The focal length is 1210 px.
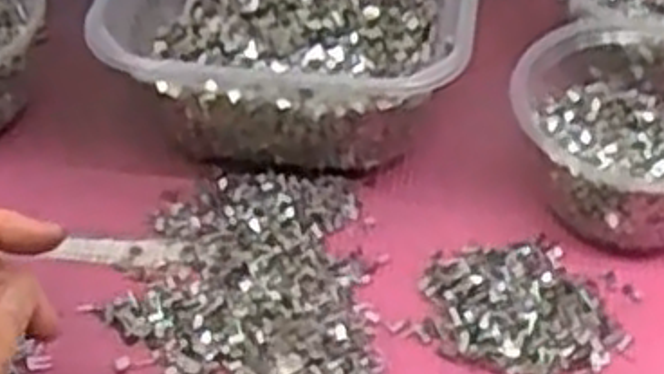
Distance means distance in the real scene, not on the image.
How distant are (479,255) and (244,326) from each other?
0.348 ft

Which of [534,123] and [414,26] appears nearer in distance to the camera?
[534,123]

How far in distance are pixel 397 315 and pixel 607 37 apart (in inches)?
6.97

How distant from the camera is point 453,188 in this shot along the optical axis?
0.565m

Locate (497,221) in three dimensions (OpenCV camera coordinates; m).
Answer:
(0.075, 0.016, 0.548)

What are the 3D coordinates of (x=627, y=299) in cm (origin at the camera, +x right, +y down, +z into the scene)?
(12.7, 4.8, 52.1)

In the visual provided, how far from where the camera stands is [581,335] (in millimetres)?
500

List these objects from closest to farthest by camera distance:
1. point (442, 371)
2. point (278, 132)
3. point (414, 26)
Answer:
point (442, 371), point (278, 132), point (414, 26)

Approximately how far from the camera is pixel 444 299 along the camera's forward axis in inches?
20.25

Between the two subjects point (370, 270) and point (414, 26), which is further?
point (414, 26)

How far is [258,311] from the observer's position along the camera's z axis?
1.664 feet

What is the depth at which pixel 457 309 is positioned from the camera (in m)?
0.507

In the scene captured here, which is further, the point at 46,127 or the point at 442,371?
the point at 46,127

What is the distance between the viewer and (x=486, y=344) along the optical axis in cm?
49.4

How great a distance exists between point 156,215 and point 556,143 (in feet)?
0.601

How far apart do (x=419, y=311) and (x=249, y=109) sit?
0.382 feet

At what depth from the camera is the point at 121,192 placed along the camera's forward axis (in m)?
0.581

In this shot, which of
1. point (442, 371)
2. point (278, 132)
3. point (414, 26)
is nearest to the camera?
point (442, 371)

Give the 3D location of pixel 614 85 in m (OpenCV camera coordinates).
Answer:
(0.136, -0.049, 0.580)

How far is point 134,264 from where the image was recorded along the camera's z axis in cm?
53.7

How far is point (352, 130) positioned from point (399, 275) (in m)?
0.068

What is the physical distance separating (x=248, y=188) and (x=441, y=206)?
0.089 meters

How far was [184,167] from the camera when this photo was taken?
0.584 m
